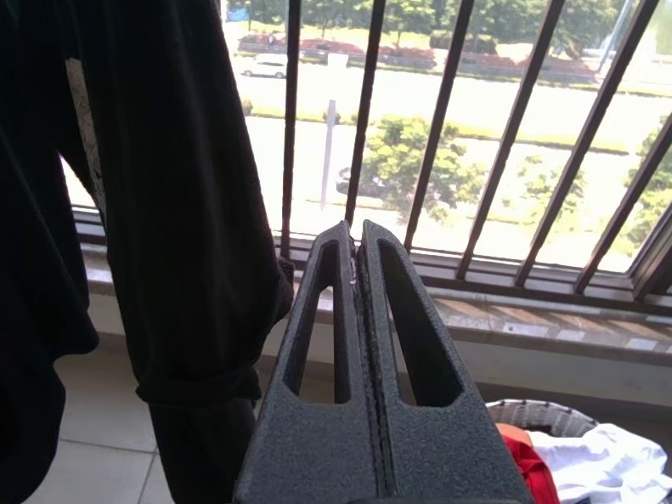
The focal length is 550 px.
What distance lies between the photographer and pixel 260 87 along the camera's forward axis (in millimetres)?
960

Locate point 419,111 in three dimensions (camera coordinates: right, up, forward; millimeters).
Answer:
(142, 242, 968)

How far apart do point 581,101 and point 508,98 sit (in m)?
0.120

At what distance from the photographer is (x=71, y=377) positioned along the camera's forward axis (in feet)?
4.184

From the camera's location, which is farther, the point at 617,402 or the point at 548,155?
the point at 617,402

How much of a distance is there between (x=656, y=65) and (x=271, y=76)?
0.613 meters

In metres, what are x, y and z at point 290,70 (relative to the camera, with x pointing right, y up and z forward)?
(-0.076, 0.297, 0.907)

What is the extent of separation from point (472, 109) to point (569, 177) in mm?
223

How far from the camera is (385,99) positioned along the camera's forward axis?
957 mm

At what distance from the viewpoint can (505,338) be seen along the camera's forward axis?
1176mm

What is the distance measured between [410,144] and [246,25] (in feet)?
1.149

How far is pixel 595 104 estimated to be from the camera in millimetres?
934

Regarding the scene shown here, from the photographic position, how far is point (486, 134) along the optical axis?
0.995 metres

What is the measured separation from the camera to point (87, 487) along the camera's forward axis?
111.1 cm

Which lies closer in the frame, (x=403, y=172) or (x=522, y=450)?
(x=522, y=450)

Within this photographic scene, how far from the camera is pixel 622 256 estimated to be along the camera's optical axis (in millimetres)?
1213

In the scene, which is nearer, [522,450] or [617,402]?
[522,450]

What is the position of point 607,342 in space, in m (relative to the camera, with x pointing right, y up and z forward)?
(0.563, -0.189, 1.172)

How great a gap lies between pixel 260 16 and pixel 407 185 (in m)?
0.412

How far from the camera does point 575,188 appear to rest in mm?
1067

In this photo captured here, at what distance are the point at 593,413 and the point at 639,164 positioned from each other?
2.094 feet
